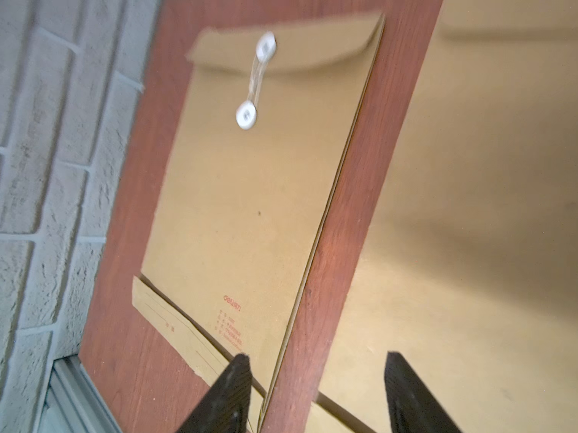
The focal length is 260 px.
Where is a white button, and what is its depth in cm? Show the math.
Position in the image: (247, 109)
Opposite edges: (246, 100), (246, 129)
Span in the image = 129 - 100 = 29 px
Real span ≈ 2.9 cm
Distance from the camera = focal length * real span / span in the image = 260 * 2.9 / 29 = 26.0 cm
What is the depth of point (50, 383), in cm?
44.1
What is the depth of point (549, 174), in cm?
13.7
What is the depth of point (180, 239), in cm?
29.4
